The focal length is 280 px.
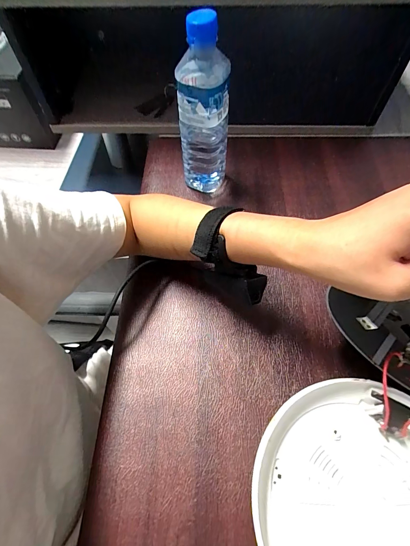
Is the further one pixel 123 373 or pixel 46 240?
pixel 123 373

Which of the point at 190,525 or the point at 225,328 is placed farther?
the point at 225,328

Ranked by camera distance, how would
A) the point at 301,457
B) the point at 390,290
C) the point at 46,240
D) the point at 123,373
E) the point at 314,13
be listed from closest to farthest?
1. the point at 390,290
2. the point at 46,240
3. the point at 301,457
4. the point at 123,373
5. the point at 314,13

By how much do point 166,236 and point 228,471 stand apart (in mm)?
245

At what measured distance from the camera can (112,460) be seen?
285 millimetres

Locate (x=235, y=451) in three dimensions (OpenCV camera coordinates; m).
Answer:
(0.030, 0.180, 0.290)

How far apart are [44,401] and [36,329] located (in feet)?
0.215

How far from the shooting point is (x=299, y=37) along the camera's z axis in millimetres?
394

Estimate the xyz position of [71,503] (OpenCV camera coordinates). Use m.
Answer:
(-0.139, 0.240, 0.295)

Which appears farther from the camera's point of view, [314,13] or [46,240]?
[314,13]

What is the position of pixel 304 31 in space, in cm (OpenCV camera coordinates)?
(13.5, -32.7, 38.6)

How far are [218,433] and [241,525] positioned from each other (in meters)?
0.075

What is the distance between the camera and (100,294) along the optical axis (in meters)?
0.496

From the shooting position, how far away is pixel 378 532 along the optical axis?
9.77 inches

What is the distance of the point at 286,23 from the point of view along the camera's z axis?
1.219 ft

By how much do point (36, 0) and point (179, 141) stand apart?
0.264m

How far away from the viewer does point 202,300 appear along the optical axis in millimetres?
372

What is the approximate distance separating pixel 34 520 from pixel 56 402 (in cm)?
8.9

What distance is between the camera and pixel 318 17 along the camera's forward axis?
1.184ft

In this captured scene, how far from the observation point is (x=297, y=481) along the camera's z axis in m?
0.270

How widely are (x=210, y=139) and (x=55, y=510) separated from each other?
18.07 inches

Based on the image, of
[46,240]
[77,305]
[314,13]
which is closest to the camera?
[46,240]

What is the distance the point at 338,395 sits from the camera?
30.2cm
